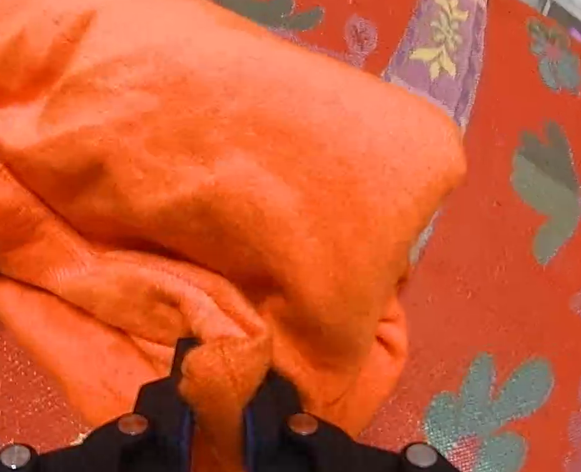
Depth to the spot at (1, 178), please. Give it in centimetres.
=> 10.6 cm
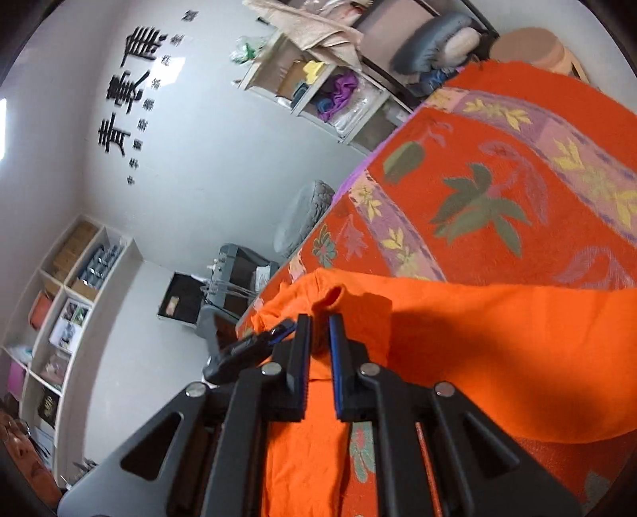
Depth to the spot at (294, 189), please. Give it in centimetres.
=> 125.3 cm
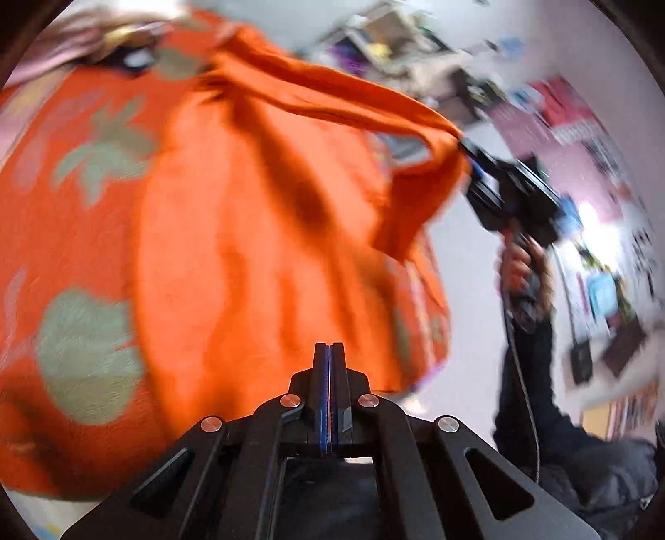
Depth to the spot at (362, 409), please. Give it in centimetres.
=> 7.5 cm
